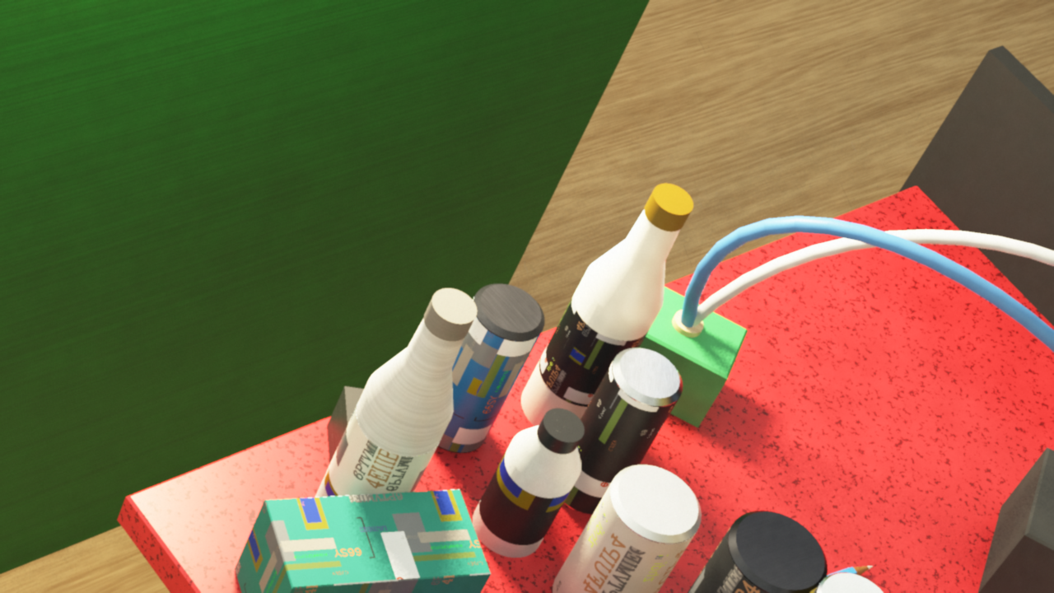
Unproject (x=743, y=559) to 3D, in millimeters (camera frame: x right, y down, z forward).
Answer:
(147, 178, 1647)

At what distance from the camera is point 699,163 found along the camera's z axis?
127.42 inches

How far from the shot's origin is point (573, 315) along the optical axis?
1.754m

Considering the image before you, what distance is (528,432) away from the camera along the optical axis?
5.513 ft

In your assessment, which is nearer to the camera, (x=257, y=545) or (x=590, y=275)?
(x=257, y=545)

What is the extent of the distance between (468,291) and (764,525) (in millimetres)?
989

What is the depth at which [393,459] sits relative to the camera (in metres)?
1.601

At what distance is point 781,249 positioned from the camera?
205.8 cm

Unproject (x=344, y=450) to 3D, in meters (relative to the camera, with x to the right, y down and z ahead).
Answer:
(-0.122, 0.103, 1.625)

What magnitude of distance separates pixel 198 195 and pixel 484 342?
1.709ft

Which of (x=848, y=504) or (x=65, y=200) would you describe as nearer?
(x=848, y=504)

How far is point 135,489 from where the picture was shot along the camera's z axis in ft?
8.103

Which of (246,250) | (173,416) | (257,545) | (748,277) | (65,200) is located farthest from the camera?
(173,416)

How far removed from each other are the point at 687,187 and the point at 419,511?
162.5cm

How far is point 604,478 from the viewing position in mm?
1744

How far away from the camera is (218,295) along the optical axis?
228.2 cm

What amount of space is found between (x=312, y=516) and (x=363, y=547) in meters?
0.039
